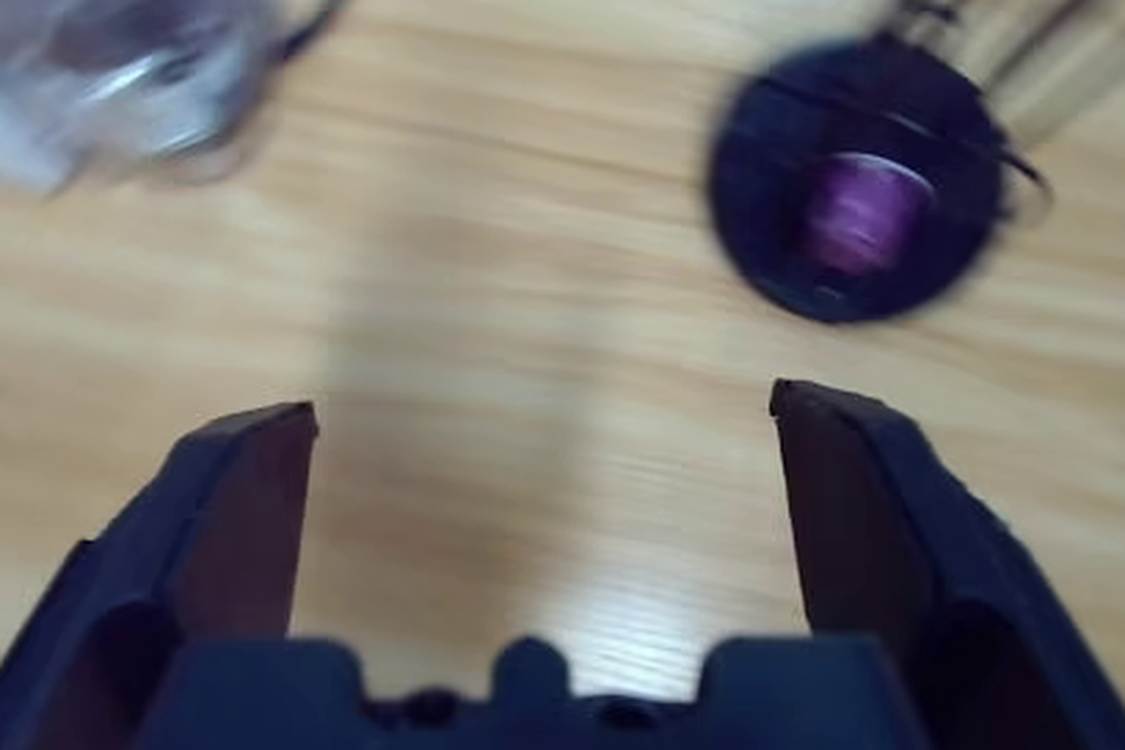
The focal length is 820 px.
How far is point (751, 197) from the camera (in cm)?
29.5
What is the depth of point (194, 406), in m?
0.291
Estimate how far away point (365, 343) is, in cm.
29.5
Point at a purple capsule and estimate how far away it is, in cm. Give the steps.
Position in the image: (869, 199)
Endpoints: (815, 197), (908, 232)
Span in the image = √((908 − 815)² + (232 − 197)²) = 99 px
Real span ≈ 3.1 cm
Depth = focal length × real span / span in the image = 820 × 3.1 / 99 = 25.7 cm
